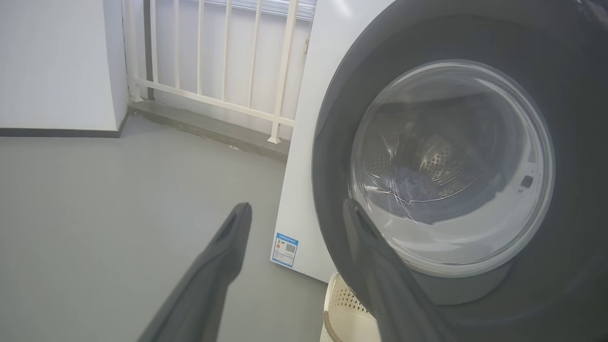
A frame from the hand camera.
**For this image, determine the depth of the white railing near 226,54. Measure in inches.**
48.2 inches

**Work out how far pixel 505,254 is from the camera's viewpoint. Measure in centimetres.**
47.3 centimetres

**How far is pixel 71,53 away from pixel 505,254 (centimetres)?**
179.3 centimetres

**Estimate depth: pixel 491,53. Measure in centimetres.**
35.8 centimetres

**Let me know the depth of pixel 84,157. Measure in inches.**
41.1 inches

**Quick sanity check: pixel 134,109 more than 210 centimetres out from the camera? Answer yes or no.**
No

